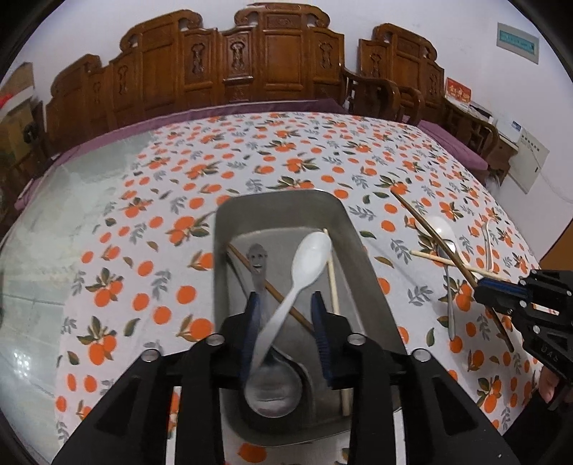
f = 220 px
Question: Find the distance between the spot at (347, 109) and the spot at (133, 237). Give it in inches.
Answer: 43.4

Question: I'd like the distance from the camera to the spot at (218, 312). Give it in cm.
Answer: 14.3

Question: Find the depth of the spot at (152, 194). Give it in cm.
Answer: 29.5

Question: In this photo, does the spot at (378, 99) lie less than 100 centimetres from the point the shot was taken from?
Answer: yes

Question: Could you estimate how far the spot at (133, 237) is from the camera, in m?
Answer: 0.238

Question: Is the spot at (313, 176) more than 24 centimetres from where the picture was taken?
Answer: yes

